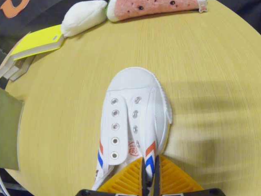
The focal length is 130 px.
more distant: point x=251, y=165 or point x=246, y=51	Point x=246, y=51
front-most of point x=236, y=96, point x=146, y=28	Point x=236, y=96
point x=142, y=143 depth (from camera)	13.0 cm
depth reading for the white shoe at pixel x=131, y=117	14.9 cm
measured depth of point x=184, y=73	19.4 cm
